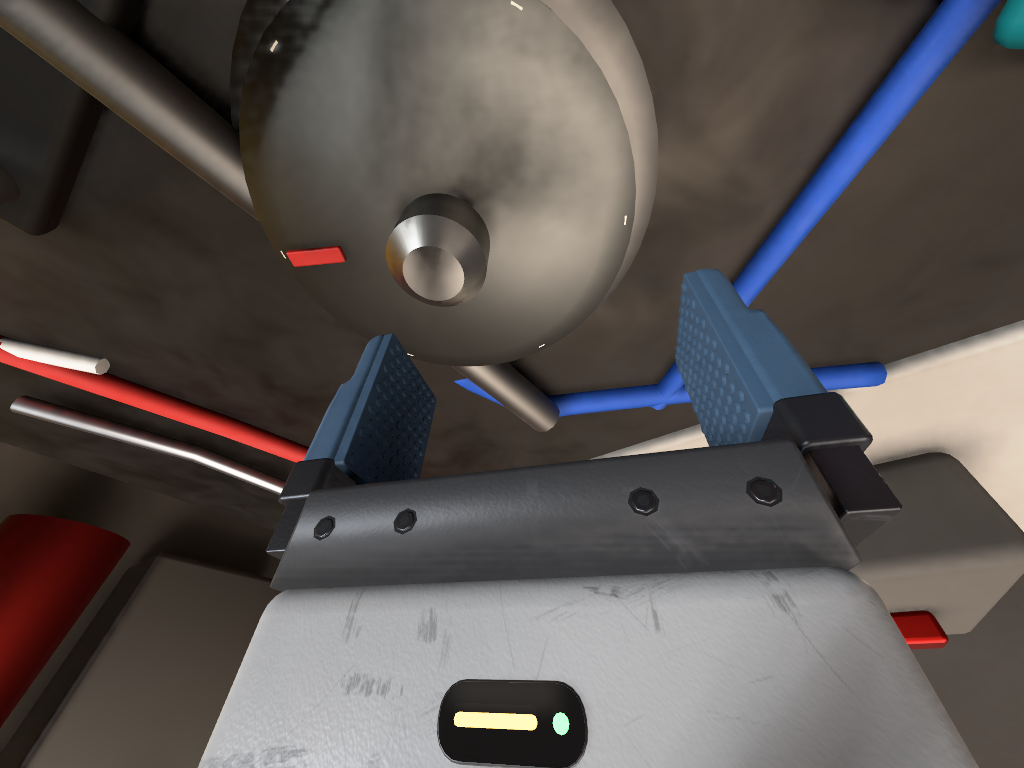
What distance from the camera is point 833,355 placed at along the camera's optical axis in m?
0.272

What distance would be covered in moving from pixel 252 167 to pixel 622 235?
0.167 metres

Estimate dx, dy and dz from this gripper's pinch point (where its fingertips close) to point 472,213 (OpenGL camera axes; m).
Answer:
(-0.027, 0.062, -0.028)

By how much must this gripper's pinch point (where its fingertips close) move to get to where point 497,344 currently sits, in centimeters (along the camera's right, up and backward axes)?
(-1.8, 1.1, -9.2)

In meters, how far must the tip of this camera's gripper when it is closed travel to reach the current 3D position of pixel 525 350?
0.099

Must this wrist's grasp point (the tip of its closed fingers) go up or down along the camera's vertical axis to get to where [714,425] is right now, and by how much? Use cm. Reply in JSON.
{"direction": "down", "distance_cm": 2.5}

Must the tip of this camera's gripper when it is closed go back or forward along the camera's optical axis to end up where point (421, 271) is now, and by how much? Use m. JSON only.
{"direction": "forward", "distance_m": 0.023}

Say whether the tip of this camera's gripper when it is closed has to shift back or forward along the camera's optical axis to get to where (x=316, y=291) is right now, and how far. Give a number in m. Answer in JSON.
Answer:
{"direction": "forward", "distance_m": 0.070}

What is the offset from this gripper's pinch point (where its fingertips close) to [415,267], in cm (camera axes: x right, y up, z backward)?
(-5.0, 3.6, -2.1)

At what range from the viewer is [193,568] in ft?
2.868

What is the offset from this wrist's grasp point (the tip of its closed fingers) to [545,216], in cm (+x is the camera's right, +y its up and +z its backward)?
(0.6, 6.3, -3.4)

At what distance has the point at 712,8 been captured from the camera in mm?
141

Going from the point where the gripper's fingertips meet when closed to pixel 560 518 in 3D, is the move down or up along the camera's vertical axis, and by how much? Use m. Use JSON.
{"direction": "down", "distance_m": 0.036}

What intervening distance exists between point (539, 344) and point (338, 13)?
0.531 feet

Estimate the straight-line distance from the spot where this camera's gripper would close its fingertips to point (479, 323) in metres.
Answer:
0.088

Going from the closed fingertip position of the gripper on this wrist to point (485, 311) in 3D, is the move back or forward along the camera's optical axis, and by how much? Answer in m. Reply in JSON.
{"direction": "forward", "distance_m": 0.074}

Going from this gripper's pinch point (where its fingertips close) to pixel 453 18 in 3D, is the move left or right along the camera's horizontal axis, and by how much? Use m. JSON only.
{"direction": "left", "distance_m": 0.029}

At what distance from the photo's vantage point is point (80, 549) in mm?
712

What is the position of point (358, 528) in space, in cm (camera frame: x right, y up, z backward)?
(-3.0, -2.8, -7.0)

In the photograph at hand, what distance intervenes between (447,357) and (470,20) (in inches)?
6.15
